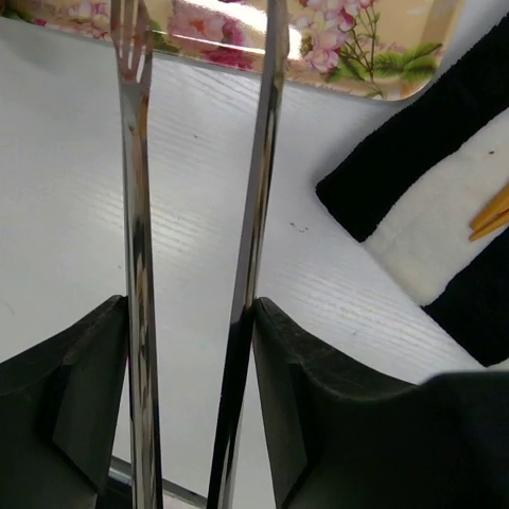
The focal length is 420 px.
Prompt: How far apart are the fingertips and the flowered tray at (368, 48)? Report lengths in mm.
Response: 180

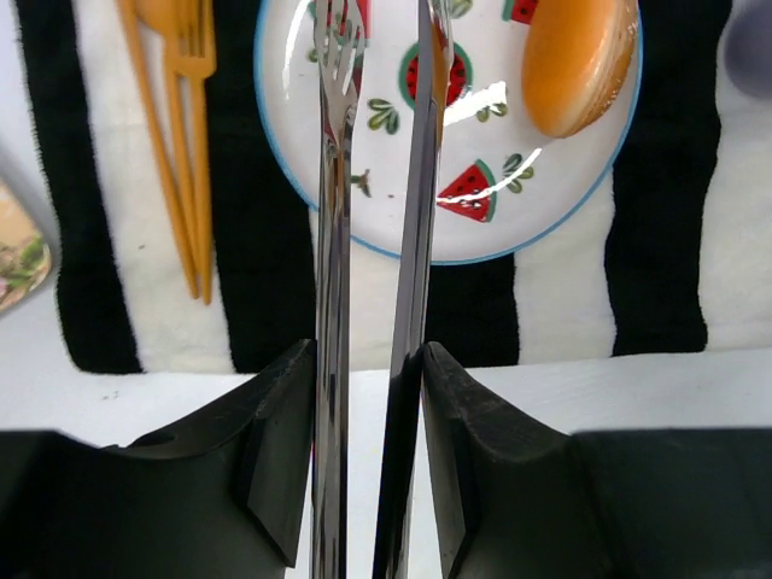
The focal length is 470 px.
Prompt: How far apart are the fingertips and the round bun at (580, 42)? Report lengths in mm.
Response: 171

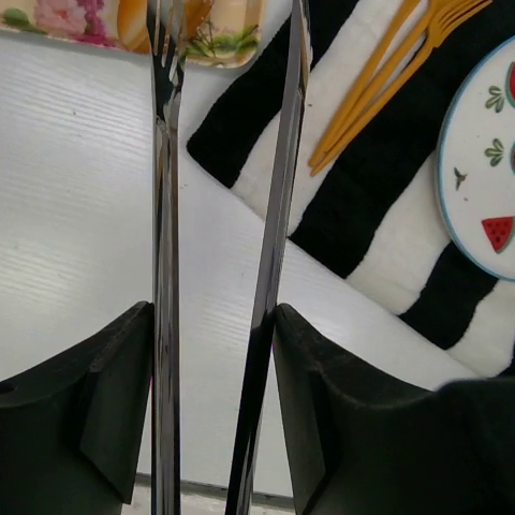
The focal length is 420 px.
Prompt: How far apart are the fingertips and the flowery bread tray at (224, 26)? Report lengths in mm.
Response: 231

